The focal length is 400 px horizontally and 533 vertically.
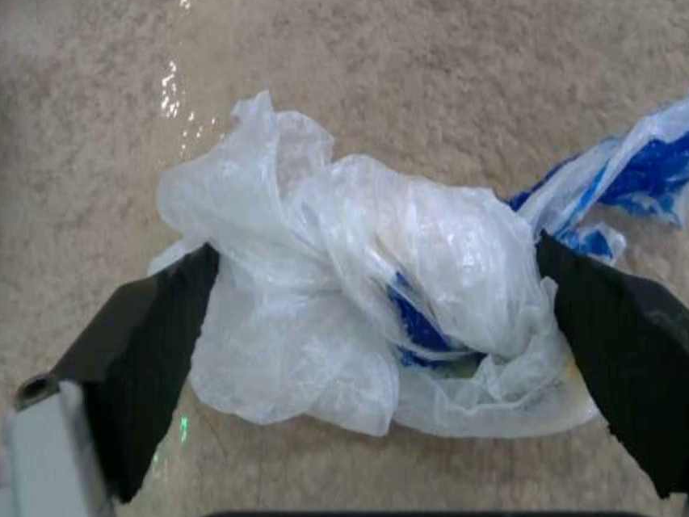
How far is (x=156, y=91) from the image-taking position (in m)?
0.218

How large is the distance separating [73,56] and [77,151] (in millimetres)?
68

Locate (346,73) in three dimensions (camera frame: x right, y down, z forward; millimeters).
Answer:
(1, -70, 196)

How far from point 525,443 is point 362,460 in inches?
2.02

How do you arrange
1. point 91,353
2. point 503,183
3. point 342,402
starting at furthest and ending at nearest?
point 503,183
point 342,402
point 91,353

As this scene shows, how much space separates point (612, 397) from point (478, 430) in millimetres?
37

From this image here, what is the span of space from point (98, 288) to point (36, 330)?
0.095 ft

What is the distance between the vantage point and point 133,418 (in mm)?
78

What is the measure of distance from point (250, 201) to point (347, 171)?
32 millimetres

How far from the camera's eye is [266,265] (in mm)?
127

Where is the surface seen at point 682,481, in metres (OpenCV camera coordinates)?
(0.064, 0.032, 0.074)

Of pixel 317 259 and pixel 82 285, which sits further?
pixel 82 285

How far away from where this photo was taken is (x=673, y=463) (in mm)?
75

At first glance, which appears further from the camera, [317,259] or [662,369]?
[317,259]

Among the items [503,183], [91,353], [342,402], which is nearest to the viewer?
[91,353]

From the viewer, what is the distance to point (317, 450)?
0.131 metres

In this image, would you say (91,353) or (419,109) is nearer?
(91,353)

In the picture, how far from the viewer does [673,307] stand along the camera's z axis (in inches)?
3.27

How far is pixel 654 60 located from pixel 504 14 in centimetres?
6.6

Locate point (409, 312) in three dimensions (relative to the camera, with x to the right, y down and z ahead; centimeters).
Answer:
(1.9, 1.1, 11.3)

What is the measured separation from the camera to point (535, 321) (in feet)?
0.360

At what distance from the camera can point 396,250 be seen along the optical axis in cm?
11.2

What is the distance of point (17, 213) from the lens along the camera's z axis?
19.8 centimetres
